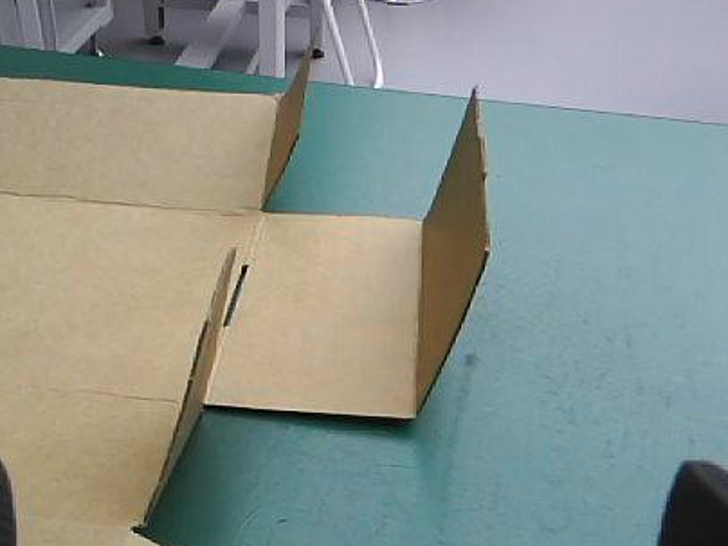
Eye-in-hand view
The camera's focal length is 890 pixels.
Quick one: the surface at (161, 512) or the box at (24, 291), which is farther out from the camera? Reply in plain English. When the box at (24, 291) and the surface at (161, 512) are compared by camera distance, the farther is the box at (24, 291).
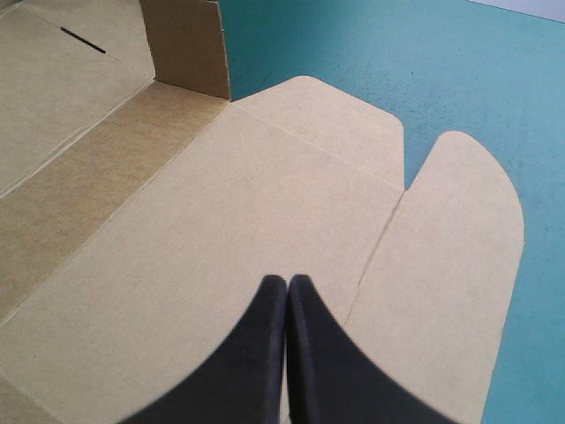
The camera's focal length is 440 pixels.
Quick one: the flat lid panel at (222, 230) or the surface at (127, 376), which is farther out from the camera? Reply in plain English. When the surface at (127, 376) and the flat lid panel at (222, 230) are compared by camera distance, the farther is the flat lid panel at (222, 230).
